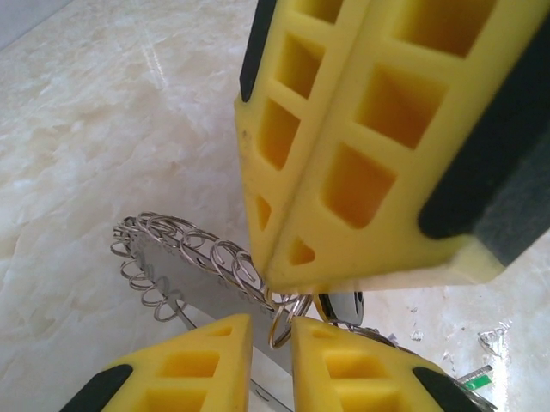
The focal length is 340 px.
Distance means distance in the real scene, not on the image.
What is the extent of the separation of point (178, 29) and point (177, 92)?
14.7 centimetres

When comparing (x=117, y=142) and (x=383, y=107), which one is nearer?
(x=383, y=107)

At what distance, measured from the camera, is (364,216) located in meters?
0.049

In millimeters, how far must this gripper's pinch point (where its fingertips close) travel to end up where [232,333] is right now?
18

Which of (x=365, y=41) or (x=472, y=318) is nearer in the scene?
(x=365, y=41)

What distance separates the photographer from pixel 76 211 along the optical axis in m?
0.281

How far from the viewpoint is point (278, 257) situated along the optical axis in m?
0.062

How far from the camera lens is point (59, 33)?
1.567 ft

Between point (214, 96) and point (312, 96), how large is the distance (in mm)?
331

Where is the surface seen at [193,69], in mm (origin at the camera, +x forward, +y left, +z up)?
(395, 89, 164)

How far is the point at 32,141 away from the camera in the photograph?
1.113ft

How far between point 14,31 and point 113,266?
47.2 cm

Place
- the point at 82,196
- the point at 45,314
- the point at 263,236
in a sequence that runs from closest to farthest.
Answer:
the point at 263,236, the point at 45,314, the point at 82,196

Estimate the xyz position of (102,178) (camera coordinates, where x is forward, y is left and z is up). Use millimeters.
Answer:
(301, 149, 27)

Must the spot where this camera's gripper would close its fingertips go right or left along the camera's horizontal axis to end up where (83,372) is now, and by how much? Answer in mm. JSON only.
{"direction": "left", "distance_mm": 115}

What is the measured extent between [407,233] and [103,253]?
258 millimetres

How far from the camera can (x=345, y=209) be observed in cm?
5.1

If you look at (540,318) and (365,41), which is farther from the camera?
(540,318)

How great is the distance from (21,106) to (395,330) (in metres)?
0.440

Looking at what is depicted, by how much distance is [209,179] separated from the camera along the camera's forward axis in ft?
0.952

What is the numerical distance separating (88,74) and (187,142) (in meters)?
0.196

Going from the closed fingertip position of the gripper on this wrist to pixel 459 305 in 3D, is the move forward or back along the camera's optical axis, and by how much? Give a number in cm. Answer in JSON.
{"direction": "forward", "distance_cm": 11.7}

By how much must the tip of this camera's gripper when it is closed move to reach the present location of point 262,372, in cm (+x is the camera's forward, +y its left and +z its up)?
(10.4, 0.5, -6.2)

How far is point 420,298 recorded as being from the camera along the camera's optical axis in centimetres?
21.6

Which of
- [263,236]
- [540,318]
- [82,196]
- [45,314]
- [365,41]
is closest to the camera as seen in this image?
[365,41]

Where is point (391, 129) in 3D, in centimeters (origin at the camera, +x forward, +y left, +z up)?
(4.6, -1.7, 1.1)

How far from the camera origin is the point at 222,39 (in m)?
0.432
